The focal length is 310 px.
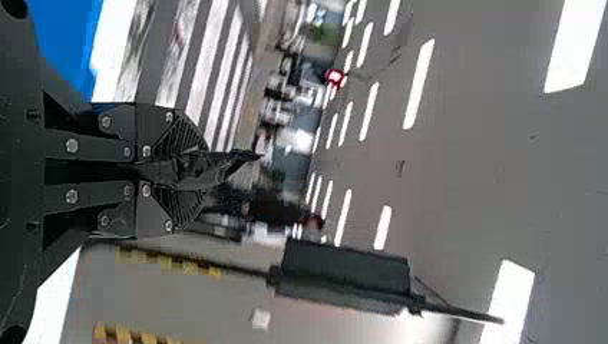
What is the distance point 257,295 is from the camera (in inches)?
83.53

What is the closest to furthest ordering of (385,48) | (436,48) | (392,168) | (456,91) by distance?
(456,91) < (436,48) < (392,168) < (385,48)

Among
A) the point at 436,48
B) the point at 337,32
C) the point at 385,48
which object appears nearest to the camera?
the point at 436,48

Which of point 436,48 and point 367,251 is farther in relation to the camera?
point 436,48

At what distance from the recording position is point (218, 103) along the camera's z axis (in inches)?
145.48

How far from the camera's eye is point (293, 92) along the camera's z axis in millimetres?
7546

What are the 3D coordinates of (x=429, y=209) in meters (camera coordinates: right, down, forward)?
(1.236, 0.395, 3.070)

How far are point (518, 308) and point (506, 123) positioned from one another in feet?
4.172

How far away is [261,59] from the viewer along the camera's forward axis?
17.968 feet

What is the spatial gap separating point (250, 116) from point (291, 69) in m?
2.472

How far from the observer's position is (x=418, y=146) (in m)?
3.656

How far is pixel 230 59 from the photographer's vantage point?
3685mm

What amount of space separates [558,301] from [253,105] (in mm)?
4815

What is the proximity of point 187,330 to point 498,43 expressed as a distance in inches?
129.18

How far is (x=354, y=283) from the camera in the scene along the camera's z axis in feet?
5.100

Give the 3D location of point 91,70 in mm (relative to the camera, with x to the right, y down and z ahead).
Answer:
(-199, -93, 287)

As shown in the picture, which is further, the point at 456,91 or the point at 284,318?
the point at 456,91

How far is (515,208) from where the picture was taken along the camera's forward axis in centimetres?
201.5

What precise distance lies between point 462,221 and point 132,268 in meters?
2.488

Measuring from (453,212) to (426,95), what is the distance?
1675 mm

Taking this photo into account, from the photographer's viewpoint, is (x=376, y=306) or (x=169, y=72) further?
(x=169, y=72)

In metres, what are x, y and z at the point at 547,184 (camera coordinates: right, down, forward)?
(1.441, 0.083, 1.829)

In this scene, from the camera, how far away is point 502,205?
2132mm
